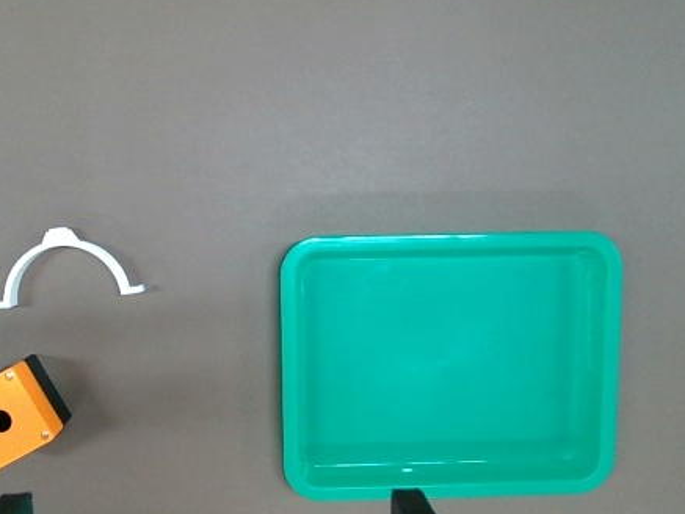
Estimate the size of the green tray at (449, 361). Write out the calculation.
True size ≈ 32.3 cm
Edges: (282, 369), (616, 362)
Apparent size = √((616 - 282)² + (369 - 362)²) = 334 px
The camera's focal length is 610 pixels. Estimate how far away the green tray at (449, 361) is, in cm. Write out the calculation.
Depth = focal length · true size / apparent size = 610 · 32.3 / 334 = 59.0 cm
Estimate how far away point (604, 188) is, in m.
0.599
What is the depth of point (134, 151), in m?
0.593
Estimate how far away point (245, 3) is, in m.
0.579
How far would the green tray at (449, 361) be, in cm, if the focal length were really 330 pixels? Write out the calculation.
Depth = focal length · true size / apparent size = 330 · 32.3 / 334 = 31.9 cm
